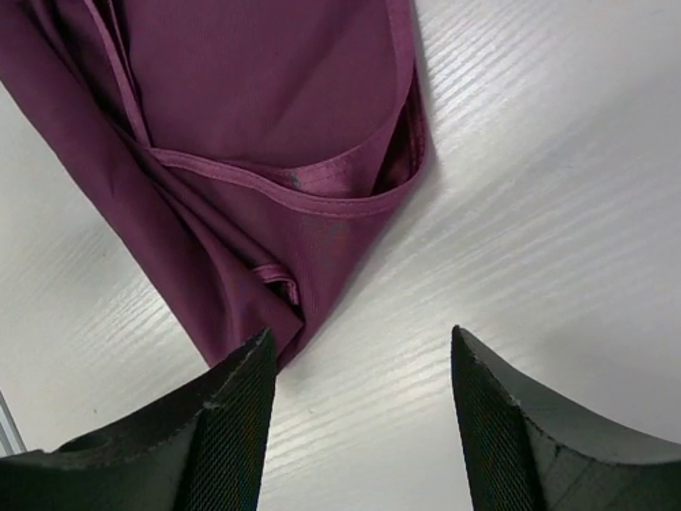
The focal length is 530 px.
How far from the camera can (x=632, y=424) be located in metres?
0.17

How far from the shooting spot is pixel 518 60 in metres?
0.17

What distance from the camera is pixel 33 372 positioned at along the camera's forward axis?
1.148 ft

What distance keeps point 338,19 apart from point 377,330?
120 mm

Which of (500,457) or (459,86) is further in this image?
(459,86)

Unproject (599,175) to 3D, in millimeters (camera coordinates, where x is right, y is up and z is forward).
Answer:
(82, 25, 164)

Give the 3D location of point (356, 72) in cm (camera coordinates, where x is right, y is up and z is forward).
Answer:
(0.6, 6.8, 20.2)

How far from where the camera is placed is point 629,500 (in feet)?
0.16

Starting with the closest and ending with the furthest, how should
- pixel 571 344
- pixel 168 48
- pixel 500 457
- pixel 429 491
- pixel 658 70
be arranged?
pixel 500 457 → pixel 658 70 → pixel 571 344 → pixel 429 491 → pixel 168 48

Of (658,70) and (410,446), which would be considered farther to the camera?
(410,446)

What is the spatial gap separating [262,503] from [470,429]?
0.17m

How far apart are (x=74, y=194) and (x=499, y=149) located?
23.6 centimetres

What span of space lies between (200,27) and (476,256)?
155mm

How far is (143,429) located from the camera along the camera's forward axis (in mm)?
84

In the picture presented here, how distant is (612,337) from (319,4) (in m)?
0.16

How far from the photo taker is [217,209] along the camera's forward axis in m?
0.25

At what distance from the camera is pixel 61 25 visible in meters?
0.28

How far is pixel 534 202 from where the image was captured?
175 millimetres

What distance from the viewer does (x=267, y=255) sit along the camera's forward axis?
233 mm

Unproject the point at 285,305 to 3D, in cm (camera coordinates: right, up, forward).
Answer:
(-2.3, -2.1, 22.7)

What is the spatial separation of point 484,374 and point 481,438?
1.5 centimetres

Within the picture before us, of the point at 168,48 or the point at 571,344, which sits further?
the point at 168,48

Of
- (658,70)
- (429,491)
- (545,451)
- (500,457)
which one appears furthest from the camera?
(429,491)
